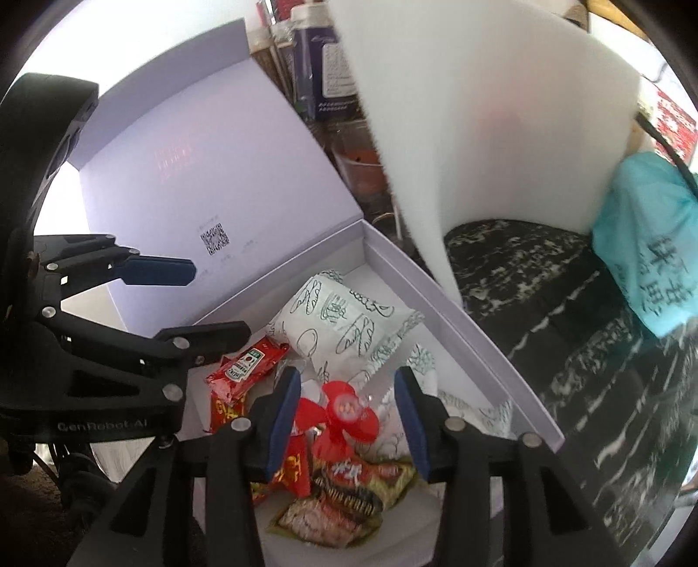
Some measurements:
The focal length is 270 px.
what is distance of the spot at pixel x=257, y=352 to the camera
211 mm
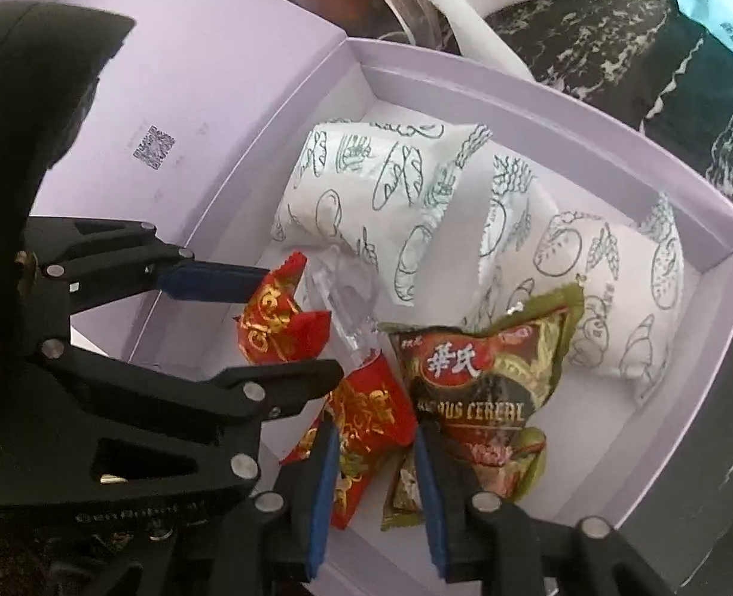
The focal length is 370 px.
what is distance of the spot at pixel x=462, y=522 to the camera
64 mm
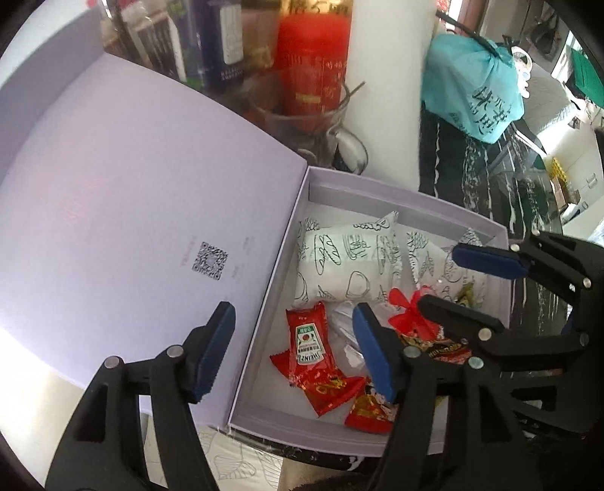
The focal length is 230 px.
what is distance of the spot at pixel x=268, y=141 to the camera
195 mm
